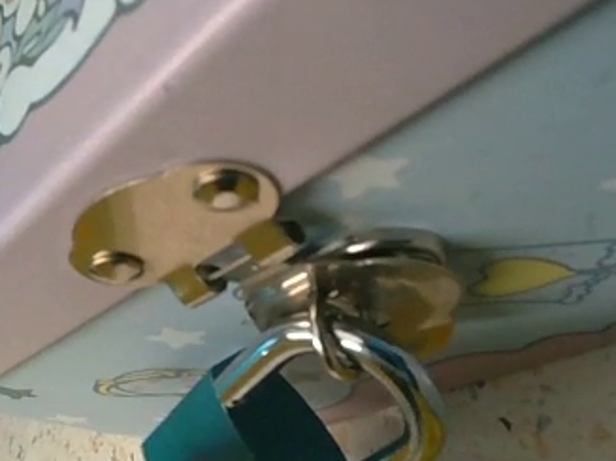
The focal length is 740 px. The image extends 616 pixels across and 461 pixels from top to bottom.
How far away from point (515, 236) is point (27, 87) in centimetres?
4.7

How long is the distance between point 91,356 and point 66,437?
13.1 cm

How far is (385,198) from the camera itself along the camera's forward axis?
2.41 inches

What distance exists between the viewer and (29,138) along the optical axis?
2.41 inches

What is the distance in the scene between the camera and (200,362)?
0.306ft

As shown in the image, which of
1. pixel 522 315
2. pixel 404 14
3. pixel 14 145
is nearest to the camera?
pixel 404 14

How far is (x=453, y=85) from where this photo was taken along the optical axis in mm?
48

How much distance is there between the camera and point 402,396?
0.072 metres

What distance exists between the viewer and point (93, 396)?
101mm

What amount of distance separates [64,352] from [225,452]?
0.023 meters

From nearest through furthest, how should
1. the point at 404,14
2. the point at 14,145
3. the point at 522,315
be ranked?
the point at 404,14 < the point at 14,145 < the point at 522,315

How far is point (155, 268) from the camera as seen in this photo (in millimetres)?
66

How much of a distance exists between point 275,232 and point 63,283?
22mm

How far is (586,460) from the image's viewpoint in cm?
9.5

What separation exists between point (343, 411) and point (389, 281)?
52 millimetres

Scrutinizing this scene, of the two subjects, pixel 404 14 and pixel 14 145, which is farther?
pixel 14 145

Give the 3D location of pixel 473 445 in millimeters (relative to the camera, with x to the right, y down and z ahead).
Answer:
(23, 31, 107)

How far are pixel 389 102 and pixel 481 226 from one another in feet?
0.071

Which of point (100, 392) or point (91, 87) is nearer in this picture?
point (91, 87)

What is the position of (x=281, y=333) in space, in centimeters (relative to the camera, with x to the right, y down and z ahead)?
(-0.3, 1.0, 7.3)

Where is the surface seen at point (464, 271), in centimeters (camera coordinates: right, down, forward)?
(1.5, 0.4, 7.4)

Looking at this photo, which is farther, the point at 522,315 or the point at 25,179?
the point at 522,315

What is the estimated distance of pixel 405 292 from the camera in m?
0.071
